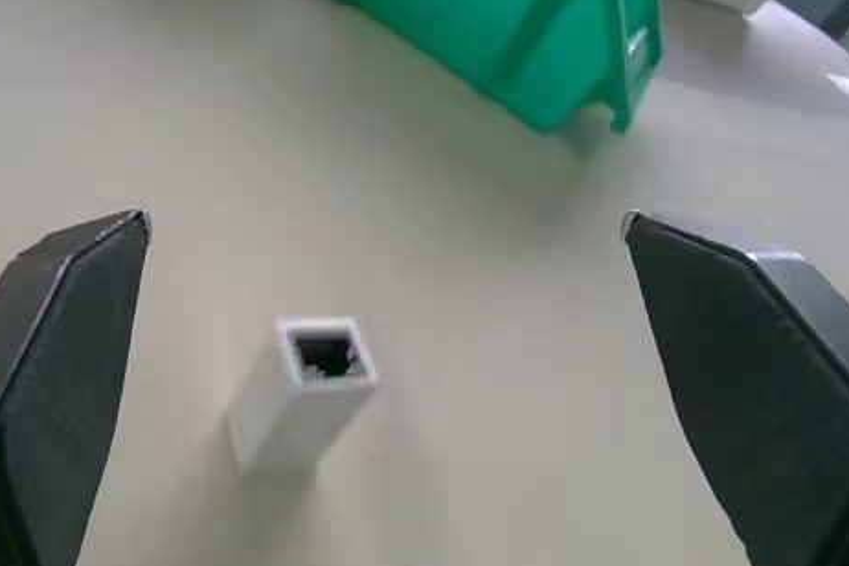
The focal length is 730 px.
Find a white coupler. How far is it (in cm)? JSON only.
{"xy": [300, 392], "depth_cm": 14.4}
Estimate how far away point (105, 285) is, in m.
0.087
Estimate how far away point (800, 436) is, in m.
0.069
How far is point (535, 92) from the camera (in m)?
0.330
